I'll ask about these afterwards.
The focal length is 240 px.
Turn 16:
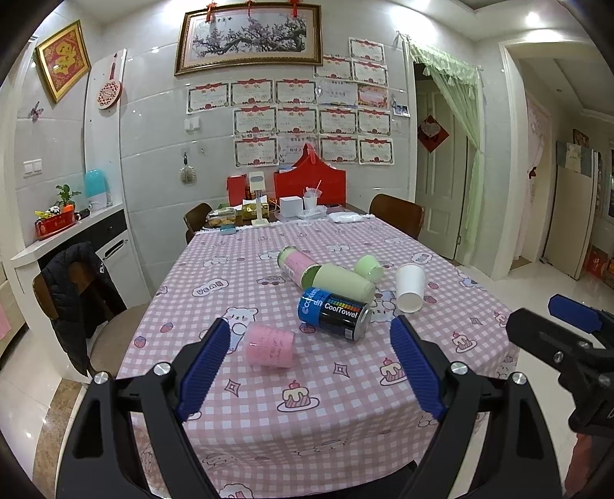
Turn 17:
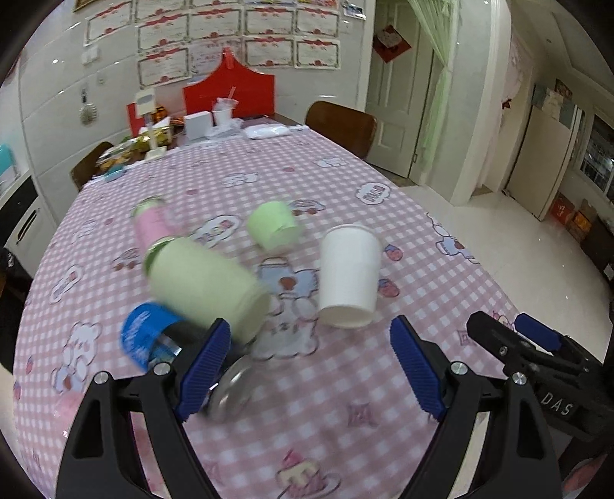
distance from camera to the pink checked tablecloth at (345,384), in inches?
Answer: 7.6 in.
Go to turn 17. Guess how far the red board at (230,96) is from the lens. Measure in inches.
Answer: 28.4 in.
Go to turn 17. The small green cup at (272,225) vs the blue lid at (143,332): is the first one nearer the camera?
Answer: No.
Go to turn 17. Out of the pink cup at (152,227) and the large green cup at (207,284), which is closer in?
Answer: The large green cup.
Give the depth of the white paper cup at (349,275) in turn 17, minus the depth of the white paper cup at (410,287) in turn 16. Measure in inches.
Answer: -8.2 in.
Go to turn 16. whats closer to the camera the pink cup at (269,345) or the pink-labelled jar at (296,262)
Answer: The pink cup.
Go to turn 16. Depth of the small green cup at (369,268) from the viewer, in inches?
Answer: 20.4 in.
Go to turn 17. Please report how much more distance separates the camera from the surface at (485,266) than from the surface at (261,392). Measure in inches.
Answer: 46.0 in.
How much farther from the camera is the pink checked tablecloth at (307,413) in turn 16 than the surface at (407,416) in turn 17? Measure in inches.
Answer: 3.3 in.
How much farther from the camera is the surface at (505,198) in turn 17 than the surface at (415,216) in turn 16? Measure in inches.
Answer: 49.2 in.
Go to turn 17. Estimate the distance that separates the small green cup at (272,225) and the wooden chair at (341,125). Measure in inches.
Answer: 27.8 in.
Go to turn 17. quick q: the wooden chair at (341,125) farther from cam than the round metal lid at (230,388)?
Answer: Yes.
